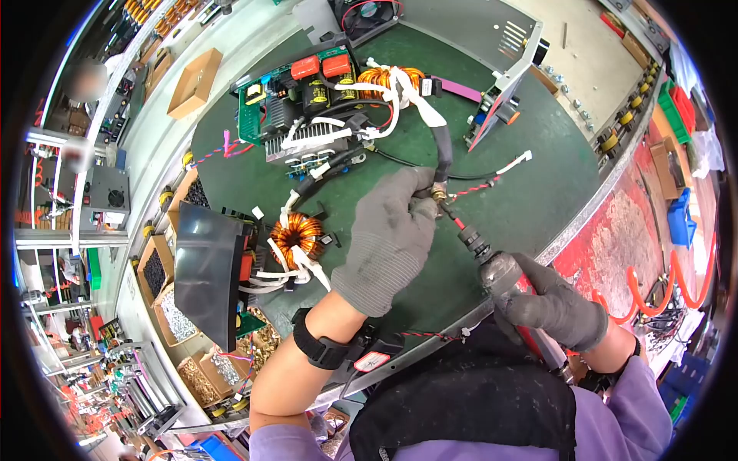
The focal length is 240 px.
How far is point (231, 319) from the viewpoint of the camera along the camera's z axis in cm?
20.3

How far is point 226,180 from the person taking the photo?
13.83 inches

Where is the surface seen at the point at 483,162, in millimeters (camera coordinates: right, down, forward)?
(143, -96, 280)

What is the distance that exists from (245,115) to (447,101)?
0.269 metres

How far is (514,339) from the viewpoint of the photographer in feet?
0.639

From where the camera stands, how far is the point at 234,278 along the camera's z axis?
201 millimetres

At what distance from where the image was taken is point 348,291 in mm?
169

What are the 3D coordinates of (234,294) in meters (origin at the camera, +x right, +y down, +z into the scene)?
(-0.144, 0.061, 0.206)

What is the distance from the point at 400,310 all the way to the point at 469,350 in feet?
0.400

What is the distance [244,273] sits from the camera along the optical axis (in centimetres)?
21.7

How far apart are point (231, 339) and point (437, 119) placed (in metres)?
0.299

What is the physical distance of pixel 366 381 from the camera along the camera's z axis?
1.016 feet

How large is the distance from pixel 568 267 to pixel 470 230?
21.9 cm

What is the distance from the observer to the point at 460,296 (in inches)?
11.24

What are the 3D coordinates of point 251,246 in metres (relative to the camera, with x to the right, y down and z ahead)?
(-0.157, 0.014, 0.271)

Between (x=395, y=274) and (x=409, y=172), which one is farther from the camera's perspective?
(x=409, y=172)

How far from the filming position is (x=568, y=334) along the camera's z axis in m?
0.141

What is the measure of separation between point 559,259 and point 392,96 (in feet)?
1.035

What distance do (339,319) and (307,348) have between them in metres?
0.046

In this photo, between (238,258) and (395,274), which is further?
(238,258)
